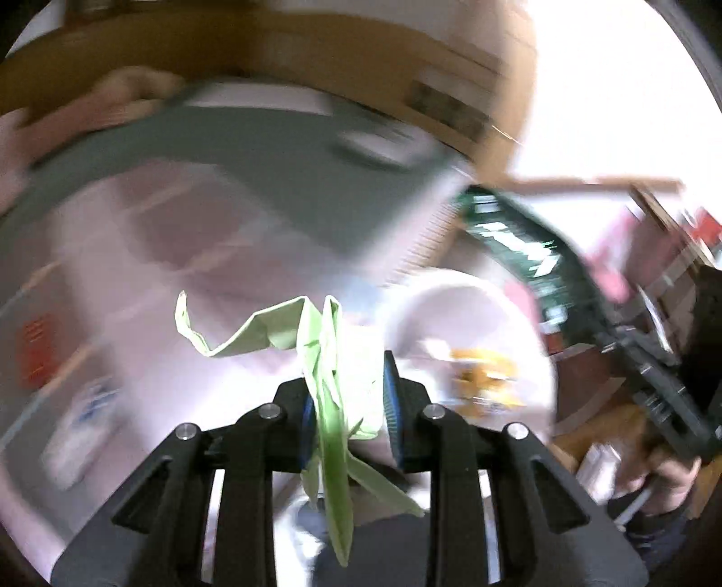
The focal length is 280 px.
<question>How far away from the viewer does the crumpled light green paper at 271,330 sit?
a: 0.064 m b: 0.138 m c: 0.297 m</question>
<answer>b</answer>
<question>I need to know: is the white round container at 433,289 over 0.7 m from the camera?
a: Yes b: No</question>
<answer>b</answer>
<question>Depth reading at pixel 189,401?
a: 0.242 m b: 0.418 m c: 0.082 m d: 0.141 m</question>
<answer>a</answer>
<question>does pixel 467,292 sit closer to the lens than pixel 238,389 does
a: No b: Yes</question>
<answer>a</answer>
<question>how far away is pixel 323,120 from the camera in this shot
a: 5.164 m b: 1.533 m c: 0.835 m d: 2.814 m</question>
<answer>c</answer>
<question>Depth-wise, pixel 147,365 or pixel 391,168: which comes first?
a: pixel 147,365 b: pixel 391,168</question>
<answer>a</answer>
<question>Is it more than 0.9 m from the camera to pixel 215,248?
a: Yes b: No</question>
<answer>b</answer>
